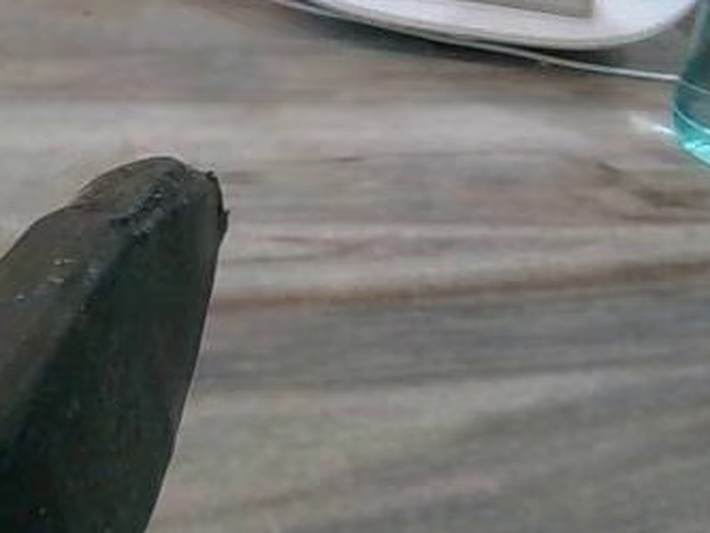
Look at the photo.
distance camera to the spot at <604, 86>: 0.433 metres
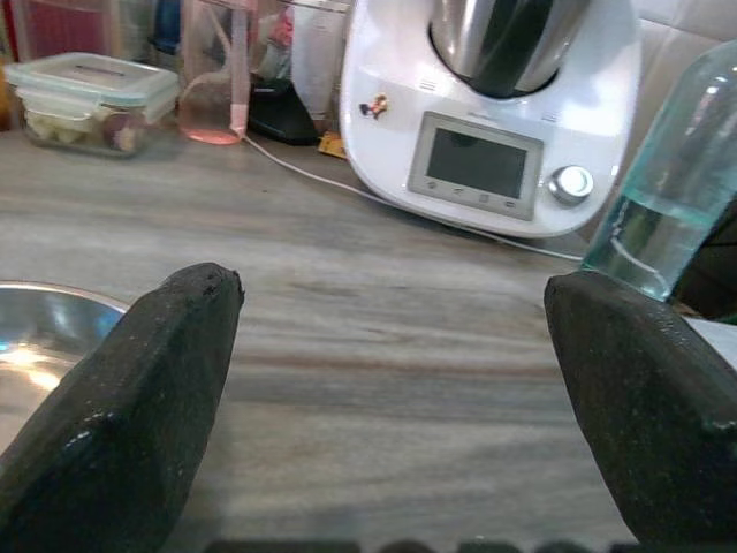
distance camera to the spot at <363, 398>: 0.242 metres
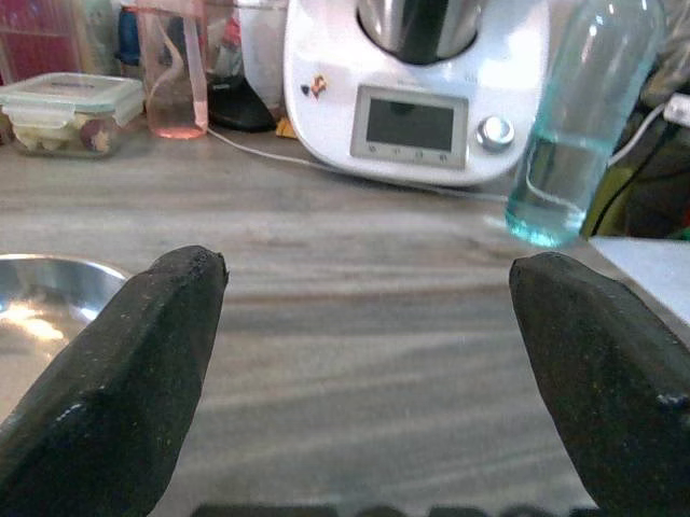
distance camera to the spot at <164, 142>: 0.522 metres
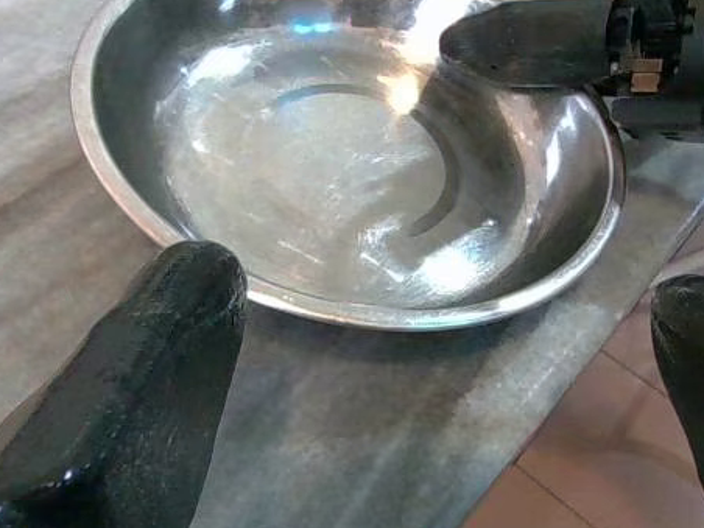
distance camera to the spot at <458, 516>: 0.153 metres
